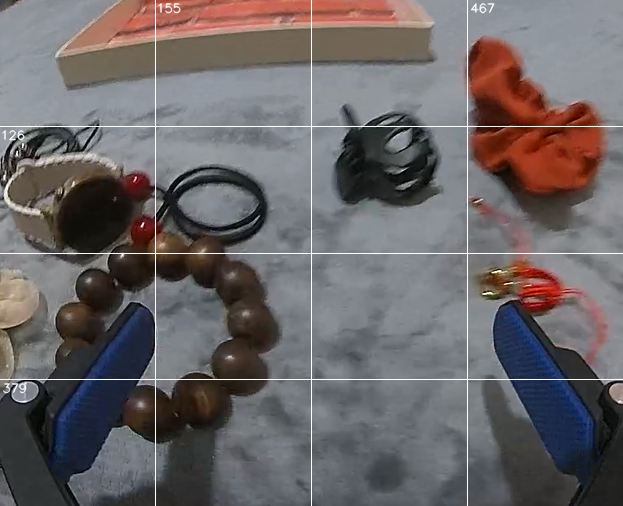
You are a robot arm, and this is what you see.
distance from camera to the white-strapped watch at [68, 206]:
17 centimetres.
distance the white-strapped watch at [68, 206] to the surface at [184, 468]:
12 centimetres.
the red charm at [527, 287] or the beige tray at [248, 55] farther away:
The beige tray.
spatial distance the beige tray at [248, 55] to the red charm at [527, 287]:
26 centimetres.
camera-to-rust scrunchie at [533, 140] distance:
18 centimetres.
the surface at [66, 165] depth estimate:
20 centimetres.
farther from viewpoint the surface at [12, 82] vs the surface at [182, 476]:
The surface at [12, 82].
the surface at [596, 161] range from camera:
18 centimetres.
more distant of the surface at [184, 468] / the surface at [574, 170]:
The surface at [574, 170].
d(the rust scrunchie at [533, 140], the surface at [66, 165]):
26 centimetres.
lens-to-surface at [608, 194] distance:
20 centimetres.
